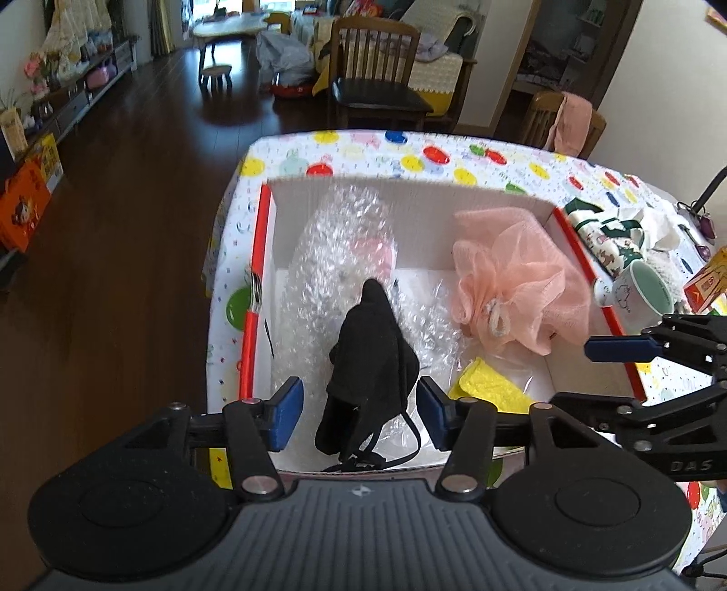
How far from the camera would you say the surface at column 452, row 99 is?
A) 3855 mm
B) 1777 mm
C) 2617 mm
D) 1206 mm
B)
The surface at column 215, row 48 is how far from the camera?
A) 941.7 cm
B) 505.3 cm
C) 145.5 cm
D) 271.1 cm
D)
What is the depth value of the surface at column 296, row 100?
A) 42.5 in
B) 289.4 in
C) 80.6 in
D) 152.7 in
C)
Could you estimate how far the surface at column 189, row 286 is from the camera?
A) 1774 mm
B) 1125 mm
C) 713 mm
B)
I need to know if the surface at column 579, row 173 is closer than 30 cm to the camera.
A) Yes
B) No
B)
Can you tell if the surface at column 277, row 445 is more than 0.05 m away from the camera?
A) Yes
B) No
A)
